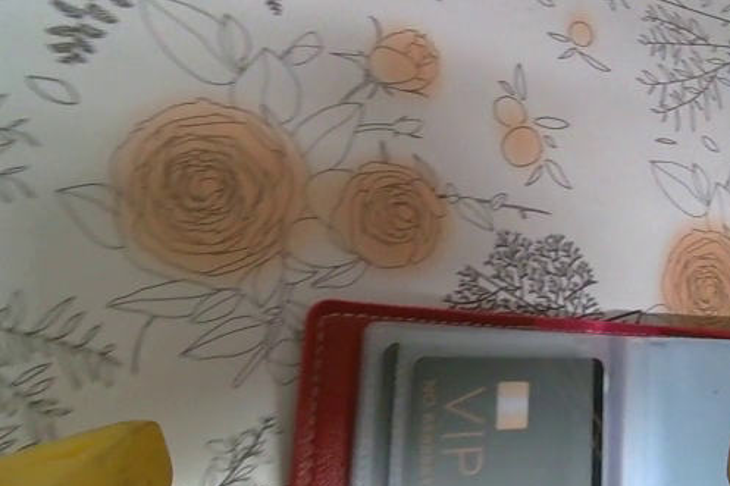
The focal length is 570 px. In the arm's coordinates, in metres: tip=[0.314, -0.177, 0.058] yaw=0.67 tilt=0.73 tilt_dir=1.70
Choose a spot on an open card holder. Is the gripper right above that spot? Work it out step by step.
Open card holder: pixel (317, 469)
Where the gripper would land: (372, 409)
Offset right in the image ≈ -0.012 m
Offset up in the image ≈ -0.012 m
Image right, in the arm's axes = (cos(yaw), sin(yaw)) = (cos(0.67), sin(0.67)) = (0.784, 0.621)
Image up, in the arm's axes = (-sin(yaw), cos(yaw)) = (-0.621, 0.784)
Move = offset right × image right + offset up × image up = -0.012 × (0.784, 0.621) + (-0.012) × (-0.621, 0.784) = (-0.002, -0.017) m
New position = tip + move = (0.314, -0.177) + (-0.002, -0.017) = (0.312, -0.194) m
Distance to move = √((-0.002)² + (-0.017)²) = 0.017 m
Lined up (within 0.02 m)? 0.017 < 0.02, so yes
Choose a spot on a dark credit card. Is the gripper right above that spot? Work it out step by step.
Dark credit card: pixel (501, 448)
Where the gripper would land: (372, 409)
Offset right in the image ≈ 0.034 m
Offset up in the image ≈ -0.012 m
Image right, in the arm's axes = (cos(yaw), sin(yaw)) = (cos(0.67), sin(0.67)) = (0.784, 0.621)
Image up, in the arm's axes = (-sin(yaw), cos(yaw)) = (-0.621, 0.784)
Move = offset right × image right + offset up × image up = 0.034 × (0.784, 0.621) + (-0.012) × (-0.621, 0.784) = (0.034, 0.012) m
New position = tip + move = (0.314, -0.177) + (0.034, 0.012) = (0.348, -0.165) m
Distance to move = √(0.034² + 0.012²) = 0.036 m
Lined up (within 0.02 m)? 0.036 ≥ 0.02, so no
